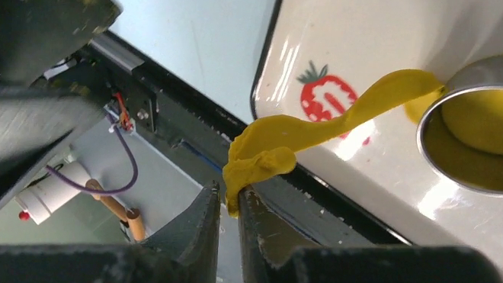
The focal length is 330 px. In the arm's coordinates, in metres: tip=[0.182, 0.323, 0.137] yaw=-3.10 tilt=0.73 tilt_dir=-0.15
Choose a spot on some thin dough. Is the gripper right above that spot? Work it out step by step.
Thin dough: pixel (308, 127)
Where the gripper would land: (349, 80)
Gap right in the picture ~ 0.014 m (as if seen from straight overhead; perspective puts the point's pixel left of the landing spot)
Gap up in the picture ~ 0.016 m (as if seen from straight overhead; perspective puts the point's pixel below the landing spot)
Picture right, in the arm's axes = (cos(yaw), sin(yaw)) = (cos(-3.10), sin(-3.10)) = (-0.999, -0.042)
Picture up, in the arm's axes = (-sin(yaw), cos(yaw)) = (0.042, -0.999)
Move = gap right * picture right + gap up * picture up = 0.014 * (-0.999, -0.042) + 0.016 * (0.042, -0.999) = (-0.013, -0.017) m
Goal = tip + move = (0.182, 0.323) + (-0.013, -0.017) = (0.169, 0.306) m
Length of the move = sqrt((-0.013)**2 + (-0.017)**2) = 0.021 m
Lined up (within 0.02 m)? 0.021 >= 0.02, so no
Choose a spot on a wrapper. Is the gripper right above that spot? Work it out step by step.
Wrapper: pixel (344, 121)
Where the gripper would land: (349, 80)
Gap right in the picture ~ 0.025 m
Gap up in the picture ~ 0.017 m (as if seen from straight overhead; perspective puts the point's pixel below the landing spot)
Picture right, in the arm's axes = (cos(yaw), sin(yaw)) = (cos(-3.10), sin(-3.10)) = (-0.999, -0.042)
Picture up, in the arm's axes = (-sin(yaw), cos(yaw)) = (0.042, -0.999)
Move = gap right * picture right + gap up * picture up = 0.025 * (-0.999, -0.042) + 0.017 * (0.042, -0.999) = (-0.024, -0.018) m
Goal = tip + move = (0.182, 0.323) + (-0.024, -0.018) = (0.158, 0.305) m
Length of the move = sqrt((-0.024)**2 + (-0.018)**2) = 0.030 m
Lined up (within 0.02 m)? 0.030 >= 0.02, so no
